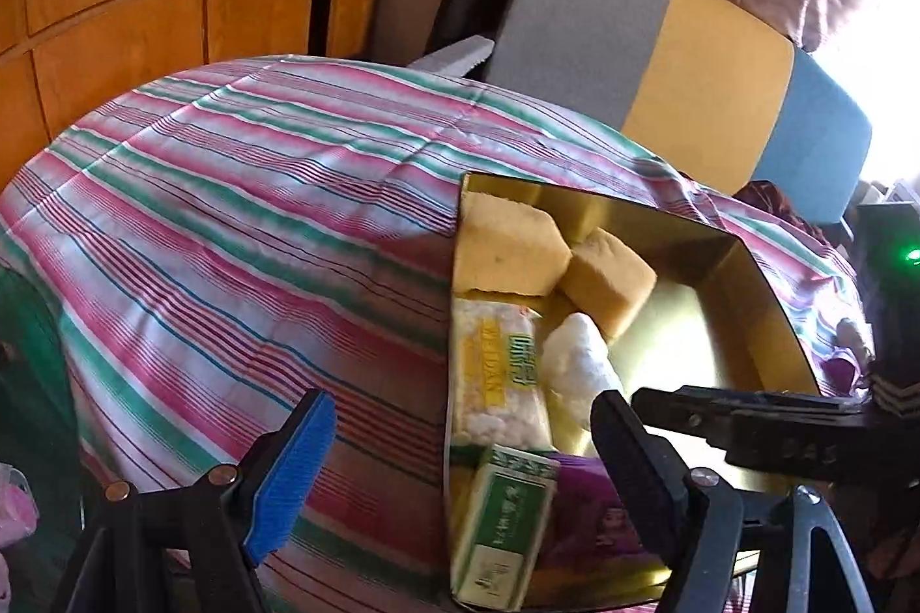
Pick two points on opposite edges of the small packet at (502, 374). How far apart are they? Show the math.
True span ≈ 4.5 cm
Opposite edges: (451, 375), (536, 374)
Span in pixels = √((536 - 451)² + (375 - 374)²) = 85 px
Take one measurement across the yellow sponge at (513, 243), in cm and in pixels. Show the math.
True span ≈ 6.2 cm
Opposite edges: (509, 293), (517, 202)
Span in pixels = √((517 - 509)² + (293 - 202)²) = 91 px
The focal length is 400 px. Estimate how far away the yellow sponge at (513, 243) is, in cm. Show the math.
Depth = focal length × true span / span in pixels = 400 × 6.2 / 91 = 27.3 cm
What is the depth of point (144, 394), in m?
0.17
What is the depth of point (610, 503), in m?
0.15
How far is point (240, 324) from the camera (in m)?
0.22
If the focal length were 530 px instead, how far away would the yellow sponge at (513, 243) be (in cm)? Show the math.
Depth = focal length × true span / span in pixels = 530 × 6.2 / 91 = 36.1 cm
